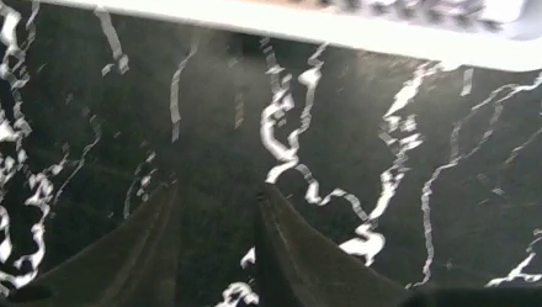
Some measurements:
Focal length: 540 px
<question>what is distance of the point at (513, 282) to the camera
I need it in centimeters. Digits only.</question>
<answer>27.6</answer>
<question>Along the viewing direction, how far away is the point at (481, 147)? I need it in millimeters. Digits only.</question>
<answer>240</answer>
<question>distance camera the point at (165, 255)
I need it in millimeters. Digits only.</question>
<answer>113</answer>
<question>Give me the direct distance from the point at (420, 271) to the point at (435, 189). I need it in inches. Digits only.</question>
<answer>1.9</answer>
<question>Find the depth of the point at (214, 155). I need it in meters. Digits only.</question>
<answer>0.248</answer>
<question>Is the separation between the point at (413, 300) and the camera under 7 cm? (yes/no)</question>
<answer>Yes</answer>
